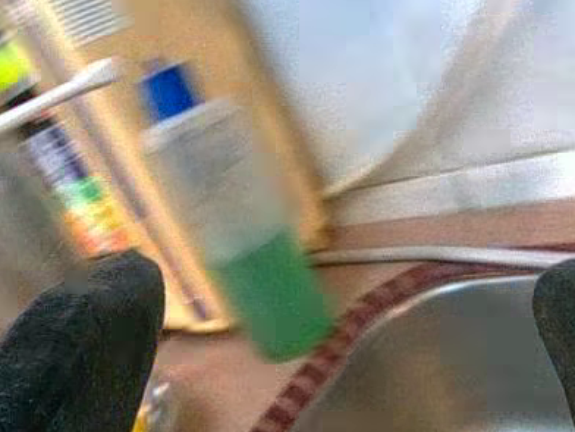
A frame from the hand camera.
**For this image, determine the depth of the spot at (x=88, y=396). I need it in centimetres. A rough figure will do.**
approx. 7 centimetres

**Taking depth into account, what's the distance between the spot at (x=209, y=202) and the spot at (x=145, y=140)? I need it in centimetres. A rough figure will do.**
approx. 5 centimetres

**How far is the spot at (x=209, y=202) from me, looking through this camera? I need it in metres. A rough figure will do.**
approx. 0.34 metres

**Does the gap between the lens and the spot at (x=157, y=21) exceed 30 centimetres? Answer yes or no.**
yes

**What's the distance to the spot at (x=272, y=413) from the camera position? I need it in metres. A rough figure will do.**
approx. 0.34 metres

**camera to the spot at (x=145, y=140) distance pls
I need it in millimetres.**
approx. 351 millimetres

